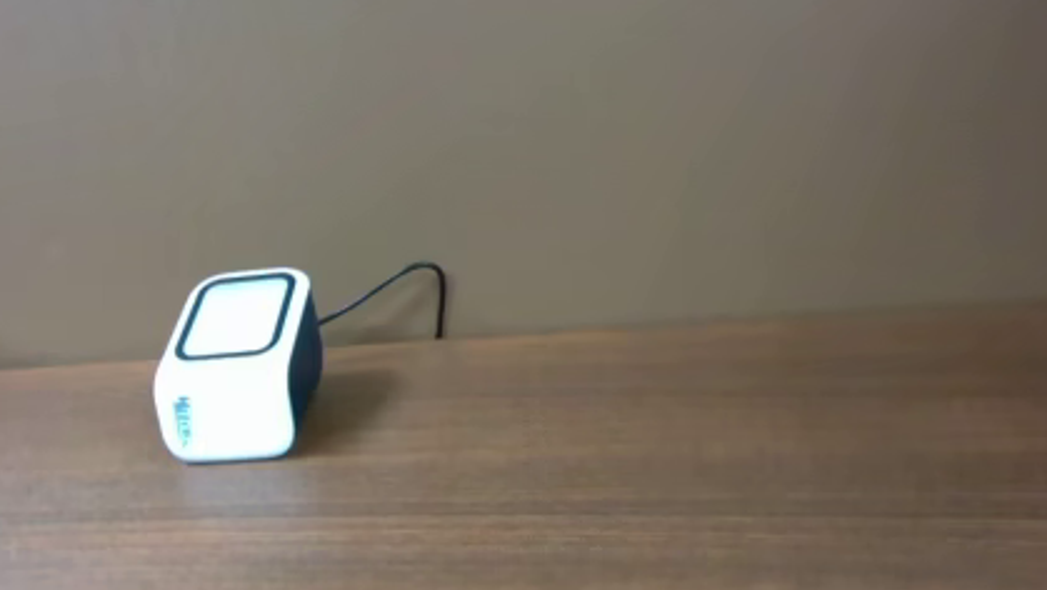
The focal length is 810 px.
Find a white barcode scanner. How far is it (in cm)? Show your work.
Location: (243, 361)
Endpoints: (158, 365), (321, 365)
Span in pixels = 321 - 158 = 163 px
Real span ~ 10.3 cm
Distance = focal length * real span / span in pixels = 810 * 10.3 / 163 = 51.2 cm
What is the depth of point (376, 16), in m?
0.55
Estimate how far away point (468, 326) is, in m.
0.65
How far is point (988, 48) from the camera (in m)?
0.51
